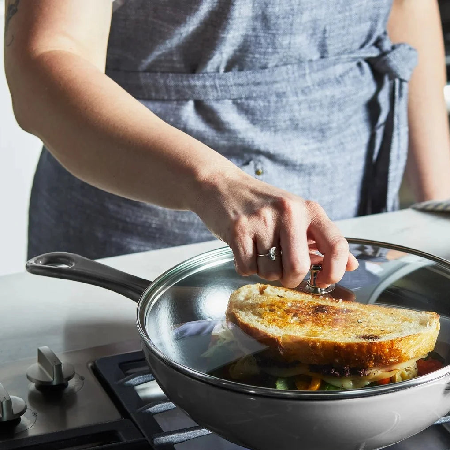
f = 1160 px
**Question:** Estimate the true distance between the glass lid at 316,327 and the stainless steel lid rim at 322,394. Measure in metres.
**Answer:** 0.102 m

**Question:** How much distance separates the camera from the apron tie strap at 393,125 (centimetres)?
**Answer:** 152.7 cm

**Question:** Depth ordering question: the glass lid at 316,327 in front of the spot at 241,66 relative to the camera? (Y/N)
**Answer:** Y

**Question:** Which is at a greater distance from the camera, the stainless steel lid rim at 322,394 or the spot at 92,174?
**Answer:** The spot at 92,174

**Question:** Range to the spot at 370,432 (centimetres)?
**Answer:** 78.8 cm

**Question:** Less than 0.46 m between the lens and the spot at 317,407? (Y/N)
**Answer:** N

